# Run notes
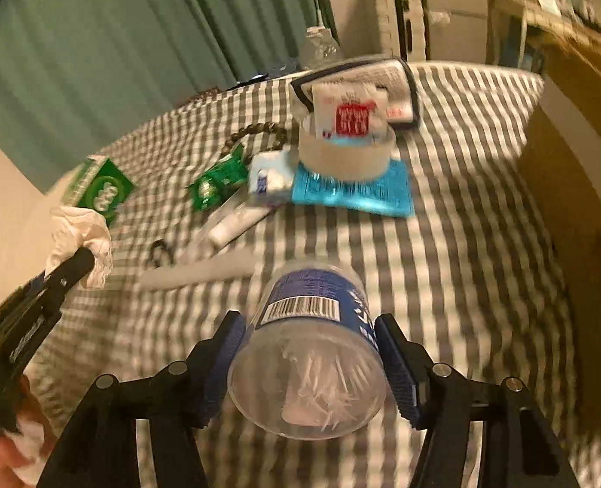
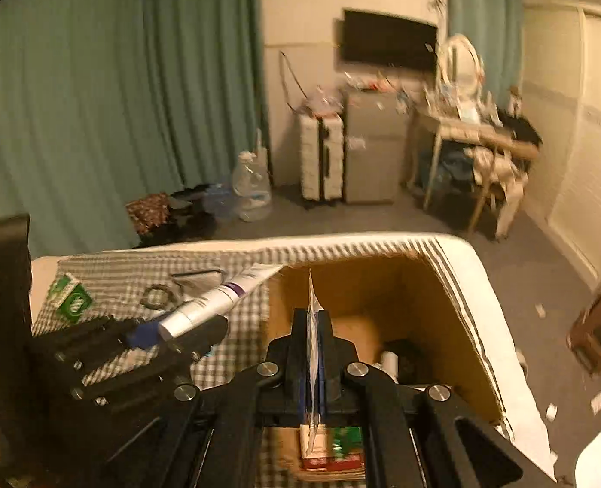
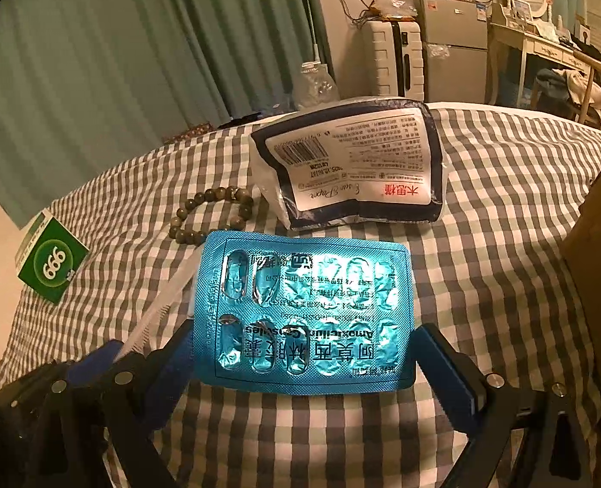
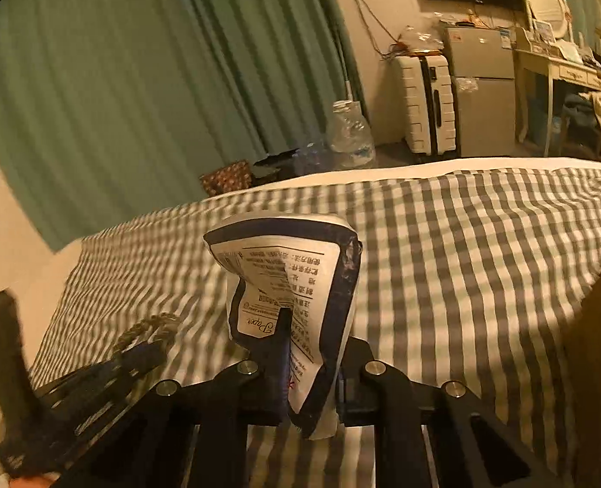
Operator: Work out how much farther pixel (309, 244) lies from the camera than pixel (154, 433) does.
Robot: Pixel (309, 244) is more remote from the camera than pixel (154, 433) by 4.2 cm.
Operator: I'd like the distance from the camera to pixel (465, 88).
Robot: Pixel (465, 88) is at a depth of 97.7 cm.
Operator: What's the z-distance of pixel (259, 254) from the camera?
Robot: The camera sees pixel (259, 254) at a depth of 10.3 cm.
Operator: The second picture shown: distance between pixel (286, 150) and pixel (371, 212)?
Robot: A string stretched from pixel (286, 150) to pixel (371, 212) would measure 80.7 cm.
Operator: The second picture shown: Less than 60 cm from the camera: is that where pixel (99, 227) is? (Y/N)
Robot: N.
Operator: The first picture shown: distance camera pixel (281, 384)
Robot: From the lens, pixel (281, 384) is about 8.3 cm away.
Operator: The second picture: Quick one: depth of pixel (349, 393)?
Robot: The camera sees pixel (349, 393) at a depth of 7.3 cm.
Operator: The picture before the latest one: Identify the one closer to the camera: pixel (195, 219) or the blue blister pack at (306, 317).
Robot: Between the blue blister pack at (306, 317) and pixel (195, 219), the nearer to the camera turns out to be the blue blister pack at (306, 317).
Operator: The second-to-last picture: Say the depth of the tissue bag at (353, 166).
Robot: The tissue bag at (353, 166) appears at a camera distance of 16.0 cm.
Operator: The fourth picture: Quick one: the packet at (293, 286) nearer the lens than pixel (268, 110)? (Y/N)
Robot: Y.
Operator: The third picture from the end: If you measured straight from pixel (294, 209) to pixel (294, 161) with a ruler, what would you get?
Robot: A string stretched from pixel (294, 209) to pixel (294, 161) would measure 44.0 cm.
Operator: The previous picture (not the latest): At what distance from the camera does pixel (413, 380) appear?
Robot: The distance from the camera to pixel (413, 380) is 9.3 cm.
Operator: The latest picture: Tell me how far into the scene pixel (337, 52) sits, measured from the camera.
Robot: The scene depth at pixel (337, 52) is 137.1 cm.
